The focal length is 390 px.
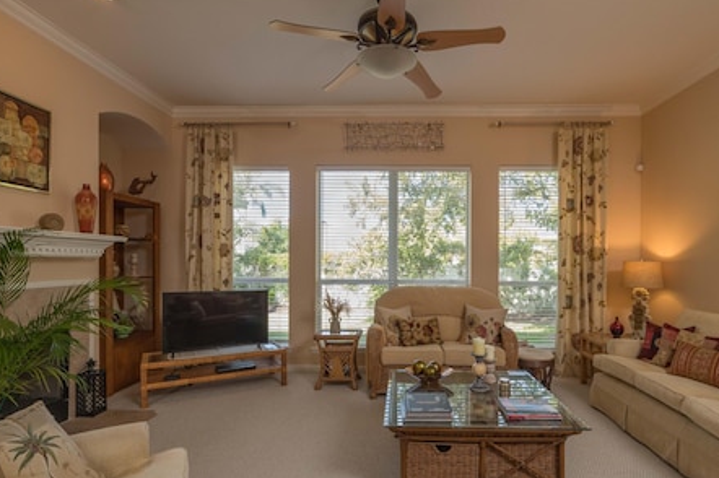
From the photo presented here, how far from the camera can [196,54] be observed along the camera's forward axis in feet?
11.8

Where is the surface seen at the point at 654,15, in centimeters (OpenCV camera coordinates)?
(215, -161, 270)

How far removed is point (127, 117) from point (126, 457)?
357 centimetres

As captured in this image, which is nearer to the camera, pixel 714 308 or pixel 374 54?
pixel 374 54

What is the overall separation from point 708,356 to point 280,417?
3.35 meters

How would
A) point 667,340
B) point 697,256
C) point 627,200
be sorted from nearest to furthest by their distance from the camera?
point 667,340 < point 697,256 < point 627,200

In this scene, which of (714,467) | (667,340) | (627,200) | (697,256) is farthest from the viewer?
(627,200)

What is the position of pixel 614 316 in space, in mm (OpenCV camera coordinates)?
(3034, 919, 4292)

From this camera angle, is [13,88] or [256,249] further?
[256,249]

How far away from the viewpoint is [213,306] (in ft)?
13.6

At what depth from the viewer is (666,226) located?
3923 mm

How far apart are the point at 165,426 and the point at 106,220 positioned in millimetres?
2013

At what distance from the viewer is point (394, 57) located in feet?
8.10

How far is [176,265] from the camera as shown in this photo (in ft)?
16.0

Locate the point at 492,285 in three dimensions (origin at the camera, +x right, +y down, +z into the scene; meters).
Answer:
(1.62, 0.57, 4.51)

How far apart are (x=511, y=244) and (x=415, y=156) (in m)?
1.57

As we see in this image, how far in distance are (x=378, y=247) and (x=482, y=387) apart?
250cm

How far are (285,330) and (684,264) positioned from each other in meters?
4.43

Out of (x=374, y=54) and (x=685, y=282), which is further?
(x=685, y=282)

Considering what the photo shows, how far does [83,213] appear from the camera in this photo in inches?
137

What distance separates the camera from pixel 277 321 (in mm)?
4806

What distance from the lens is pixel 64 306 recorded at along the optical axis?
2437 mm

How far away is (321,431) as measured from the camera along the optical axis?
3.01 m
